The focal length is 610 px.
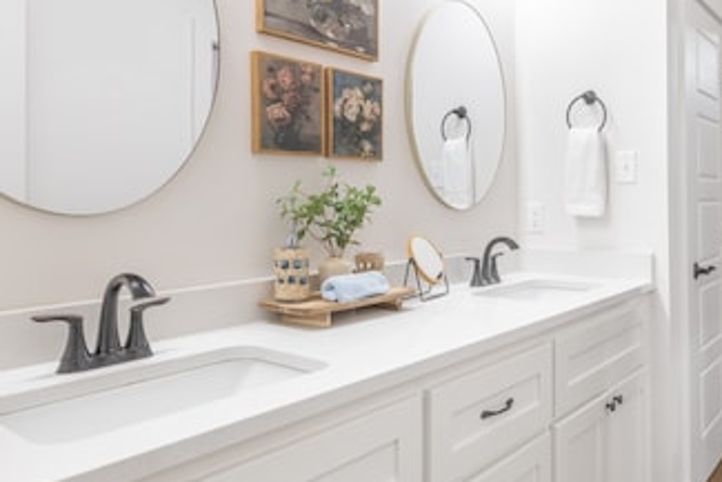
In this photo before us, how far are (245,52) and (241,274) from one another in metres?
0.55

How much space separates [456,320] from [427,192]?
661mm

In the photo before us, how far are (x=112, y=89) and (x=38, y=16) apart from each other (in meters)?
0.18

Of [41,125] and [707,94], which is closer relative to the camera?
[41,125]

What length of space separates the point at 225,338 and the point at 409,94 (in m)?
0.98

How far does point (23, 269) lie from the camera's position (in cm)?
131

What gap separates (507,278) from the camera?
7.51 ft

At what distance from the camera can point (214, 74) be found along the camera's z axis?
1.53 meters

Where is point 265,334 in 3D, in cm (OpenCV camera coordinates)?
(-20, 21, 152)

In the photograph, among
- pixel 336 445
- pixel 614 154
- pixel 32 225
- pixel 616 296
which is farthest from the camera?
pixel 614 154

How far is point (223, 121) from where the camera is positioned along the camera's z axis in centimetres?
157

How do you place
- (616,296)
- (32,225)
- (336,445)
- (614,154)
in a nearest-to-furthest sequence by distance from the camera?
(336,445)
(32,225)
(616,296)
(614,154)

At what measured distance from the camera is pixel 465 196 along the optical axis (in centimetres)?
221

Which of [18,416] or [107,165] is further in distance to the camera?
[107,165]

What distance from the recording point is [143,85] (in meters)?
1.44

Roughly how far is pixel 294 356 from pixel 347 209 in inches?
19.8

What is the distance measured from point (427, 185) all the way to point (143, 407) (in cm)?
111

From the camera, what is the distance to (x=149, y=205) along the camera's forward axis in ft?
4.81

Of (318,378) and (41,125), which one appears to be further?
(41,125)

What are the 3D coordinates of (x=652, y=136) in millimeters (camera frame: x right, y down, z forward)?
(1047, -376, 2019)

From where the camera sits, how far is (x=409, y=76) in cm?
201

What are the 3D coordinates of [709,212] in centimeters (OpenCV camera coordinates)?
(150, -12, 239)

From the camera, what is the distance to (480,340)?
131cm
